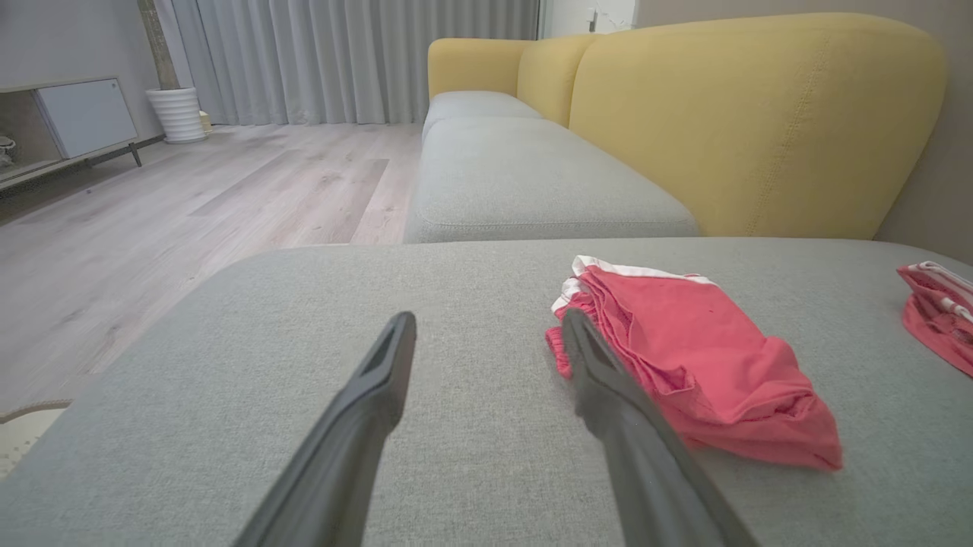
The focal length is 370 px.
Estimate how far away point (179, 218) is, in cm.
148.5
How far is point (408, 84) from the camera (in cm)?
336.9
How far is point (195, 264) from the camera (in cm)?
117.4
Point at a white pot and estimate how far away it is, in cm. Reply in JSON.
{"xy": [178, 113], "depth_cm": 260.1}
